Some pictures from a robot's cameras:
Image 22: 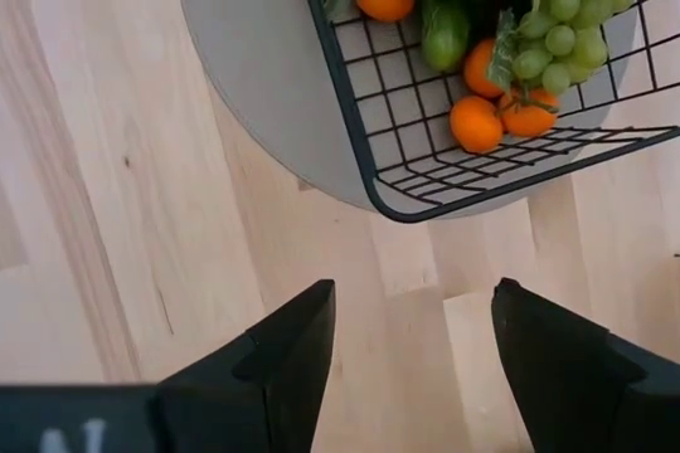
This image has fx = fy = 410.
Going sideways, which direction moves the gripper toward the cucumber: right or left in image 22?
right
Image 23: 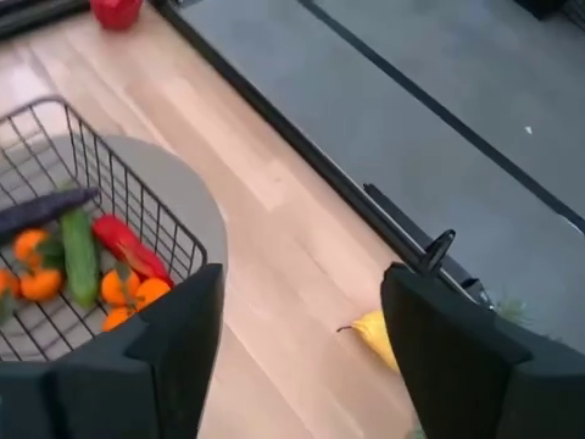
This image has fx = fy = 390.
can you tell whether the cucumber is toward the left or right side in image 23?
left
